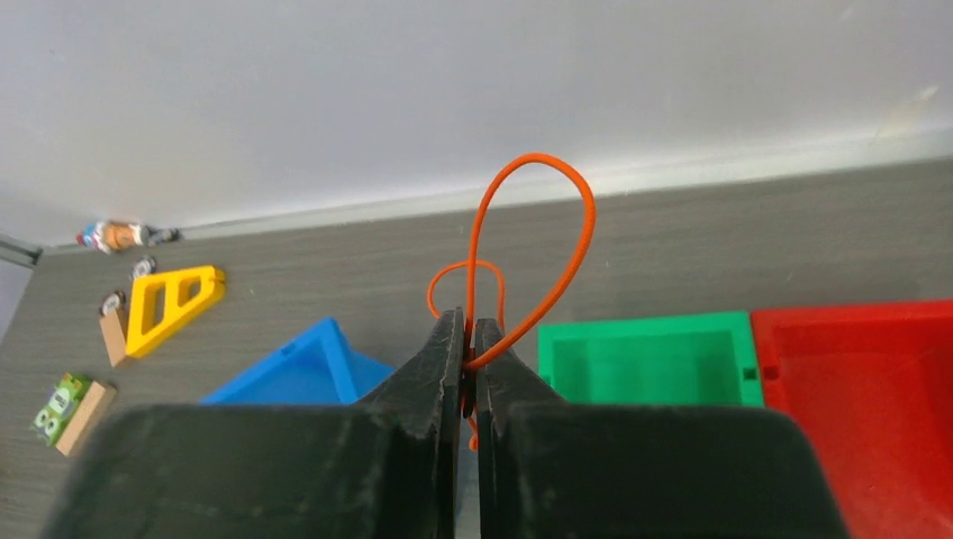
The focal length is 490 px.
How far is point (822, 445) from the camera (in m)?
0.296
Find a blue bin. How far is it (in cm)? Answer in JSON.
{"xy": [316, 373], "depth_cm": 36.0}
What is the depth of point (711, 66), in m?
0.312
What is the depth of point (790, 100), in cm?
33.2
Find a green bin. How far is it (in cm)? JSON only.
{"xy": [677, 359], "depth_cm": 31.9}
